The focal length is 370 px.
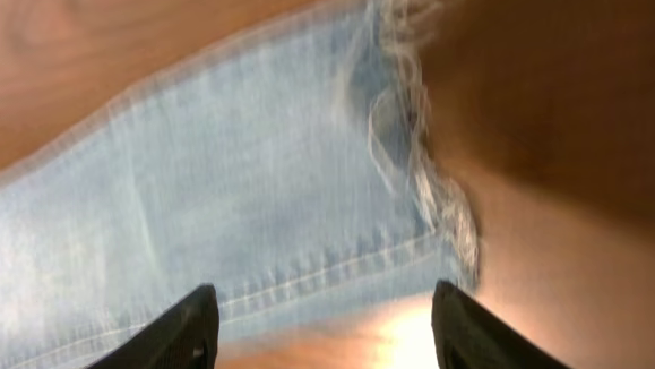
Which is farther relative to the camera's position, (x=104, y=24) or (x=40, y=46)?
(x=40, y=46)

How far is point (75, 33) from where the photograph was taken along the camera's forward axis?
0.24 meters

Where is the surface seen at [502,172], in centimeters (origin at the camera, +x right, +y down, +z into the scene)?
(6.1, -0.4, 12.8)

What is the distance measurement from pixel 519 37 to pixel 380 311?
0.12 m

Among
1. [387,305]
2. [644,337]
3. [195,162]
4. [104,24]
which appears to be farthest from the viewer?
[104,24]

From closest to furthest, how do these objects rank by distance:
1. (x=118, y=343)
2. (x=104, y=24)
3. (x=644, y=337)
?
(x=644, y=337)
(x=104, y=24)
(x=118, y=343)

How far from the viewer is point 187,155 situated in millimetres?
203

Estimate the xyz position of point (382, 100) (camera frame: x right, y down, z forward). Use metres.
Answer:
(0.022, -0.034, 0.146)

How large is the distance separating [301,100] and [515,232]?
0.10 m

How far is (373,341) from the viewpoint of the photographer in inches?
6.32

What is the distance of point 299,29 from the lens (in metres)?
0.16

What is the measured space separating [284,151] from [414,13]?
0.262ft

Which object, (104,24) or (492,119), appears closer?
(492,119)

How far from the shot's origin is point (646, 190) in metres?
0.11

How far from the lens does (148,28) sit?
20.6cm

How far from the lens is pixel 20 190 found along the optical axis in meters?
0.30

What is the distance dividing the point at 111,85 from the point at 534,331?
0.26m

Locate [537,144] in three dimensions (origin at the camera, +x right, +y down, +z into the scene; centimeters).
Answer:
(7.0, -1.3, 12.2)

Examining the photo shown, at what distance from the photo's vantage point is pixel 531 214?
12.6 cm

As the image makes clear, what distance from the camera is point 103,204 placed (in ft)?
0.81

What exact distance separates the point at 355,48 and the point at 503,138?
2.64 inches

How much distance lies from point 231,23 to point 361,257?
12.8 centimetres

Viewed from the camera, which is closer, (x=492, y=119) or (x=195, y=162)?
(x=492, y=119)
